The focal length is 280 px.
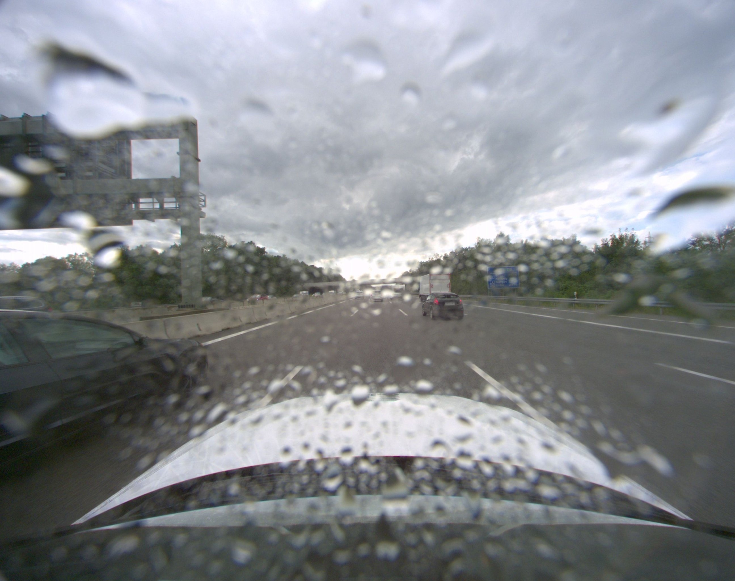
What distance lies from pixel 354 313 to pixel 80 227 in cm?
1642

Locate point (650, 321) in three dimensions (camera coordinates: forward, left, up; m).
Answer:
(12.53, -12.66, -1.47)

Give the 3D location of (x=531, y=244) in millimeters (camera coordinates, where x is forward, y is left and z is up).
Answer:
(60625, -35094, 9576)

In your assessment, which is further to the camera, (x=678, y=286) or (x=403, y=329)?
(x=678, y=286)

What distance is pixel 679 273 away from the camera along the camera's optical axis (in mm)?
25228

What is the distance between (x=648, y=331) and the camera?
961 cm

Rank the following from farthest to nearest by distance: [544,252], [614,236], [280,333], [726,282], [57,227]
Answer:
1. [544,252]
2. [614,236]
3. [726,282]
4. [57,227]
5. [280,333]

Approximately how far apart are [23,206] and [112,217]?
429 cm

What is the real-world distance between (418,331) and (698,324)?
1160 centimetres

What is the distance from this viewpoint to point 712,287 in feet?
70.5

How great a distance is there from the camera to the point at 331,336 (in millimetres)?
9576

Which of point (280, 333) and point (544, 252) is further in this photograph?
point (544, 252)

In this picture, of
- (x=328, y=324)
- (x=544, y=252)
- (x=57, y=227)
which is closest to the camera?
(x=328, y=324)

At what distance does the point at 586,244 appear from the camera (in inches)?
1822

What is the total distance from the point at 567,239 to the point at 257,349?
5778cm

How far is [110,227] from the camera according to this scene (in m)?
15.2

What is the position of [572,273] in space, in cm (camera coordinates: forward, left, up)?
(4212, -3058, 225)

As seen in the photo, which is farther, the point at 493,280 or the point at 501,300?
the point at 493,280

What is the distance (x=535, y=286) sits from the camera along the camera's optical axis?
153ft

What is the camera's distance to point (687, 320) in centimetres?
1279

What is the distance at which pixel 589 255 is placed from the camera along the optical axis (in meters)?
47.0

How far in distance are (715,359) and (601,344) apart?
6.46 feet

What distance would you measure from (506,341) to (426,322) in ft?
17.8
